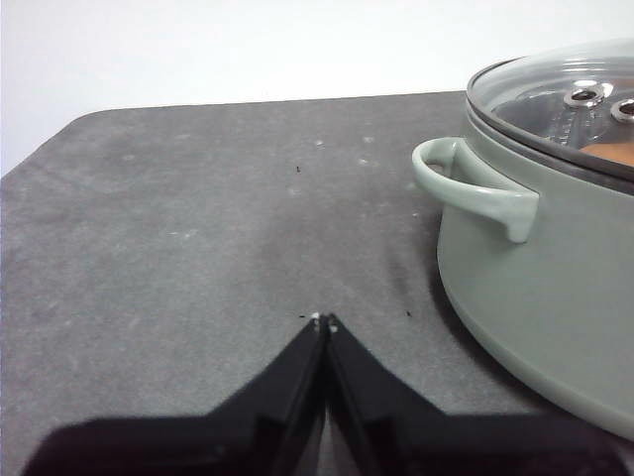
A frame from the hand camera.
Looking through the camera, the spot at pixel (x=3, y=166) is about 733 millimetres away.
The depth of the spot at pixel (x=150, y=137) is 620 millimetres.
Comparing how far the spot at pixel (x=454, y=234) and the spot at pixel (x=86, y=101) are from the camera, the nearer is the spot at pixel (x=454, y=234).
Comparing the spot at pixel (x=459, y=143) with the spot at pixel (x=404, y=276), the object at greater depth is the spot at pixel (x=404, y=276).
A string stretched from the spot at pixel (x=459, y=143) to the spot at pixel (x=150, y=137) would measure 496 millimetres.
